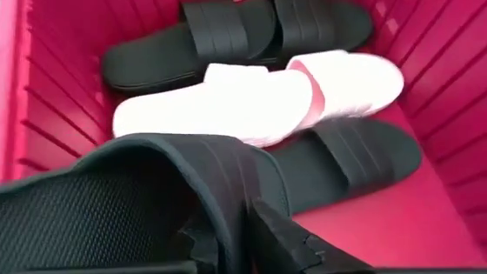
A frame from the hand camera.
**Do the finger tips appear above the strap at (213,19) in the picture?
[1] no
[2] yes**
1

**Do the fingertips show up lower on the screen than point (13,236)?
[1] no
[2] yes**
1

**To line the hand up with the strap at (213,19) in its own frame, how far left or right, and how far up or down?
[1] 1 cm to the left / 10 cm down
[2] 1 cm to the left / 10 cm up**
2

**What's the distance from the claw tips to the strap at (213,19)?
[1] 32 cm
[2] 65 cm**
1

